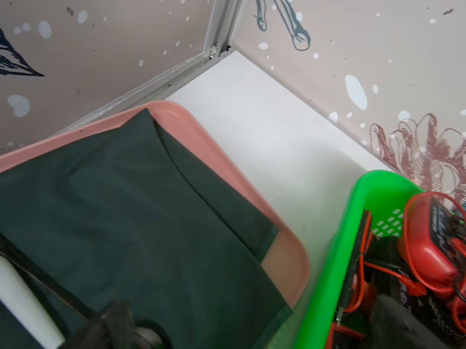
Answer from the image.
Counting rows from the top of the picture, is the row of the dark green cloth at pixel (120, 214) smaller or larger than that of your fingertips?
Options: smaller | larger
smaller
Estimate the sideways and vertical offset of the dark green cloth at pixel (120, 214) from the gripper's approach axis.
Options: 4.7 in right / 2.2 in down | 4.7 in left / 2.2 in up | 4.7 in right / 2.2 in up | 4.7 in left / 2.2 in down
4.7 in left / 2.2 in down
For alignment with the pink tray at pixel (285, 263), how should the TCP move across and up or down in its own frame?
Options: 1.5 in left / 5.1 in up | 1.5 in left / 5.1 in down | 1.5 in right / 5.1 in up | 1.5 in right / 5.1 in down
1.5 in right / 5.1 in down
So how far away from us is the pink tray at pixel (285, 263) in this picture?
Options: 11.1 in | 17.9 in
11.1 in
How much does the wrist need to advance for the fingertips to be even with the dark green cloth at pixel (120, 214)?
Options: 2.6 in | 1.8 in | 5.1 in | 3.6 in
5.1 in
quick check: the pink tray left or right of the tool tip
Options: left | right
right
